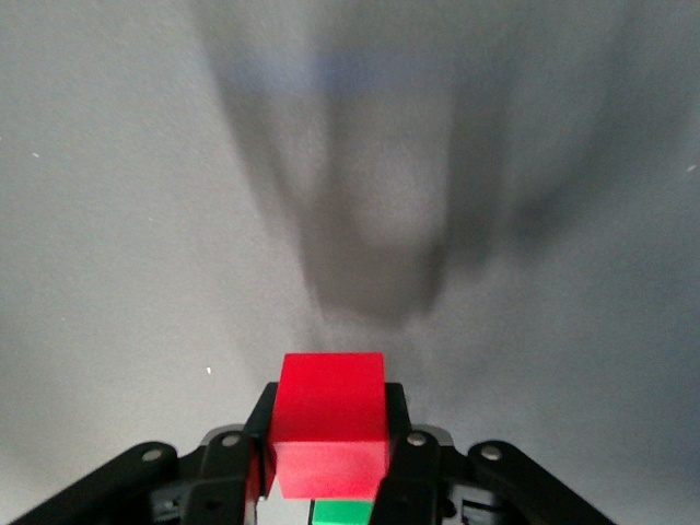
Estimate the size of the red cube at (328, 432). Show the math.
Real size ≈ 4.5 cm
Endpoints: (328, 353), (328, 498)
Size in the image = 498 - 353 = 145 px
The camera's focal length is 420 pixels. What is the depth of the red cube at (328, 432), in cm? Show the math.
Depth = focal length × real size / size in the image = 420 × 4.5 / 145 = 13.0 cm
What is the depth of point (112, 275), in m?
0.180
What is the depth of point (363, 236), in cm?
15.6
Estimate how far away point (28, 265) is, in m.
0.181
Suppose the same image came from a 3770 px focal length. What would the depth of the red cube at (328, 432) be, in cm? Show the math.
Depth = focal length × real size / size in the image = 3770 × 4.5 / 145 = 117.0 cm
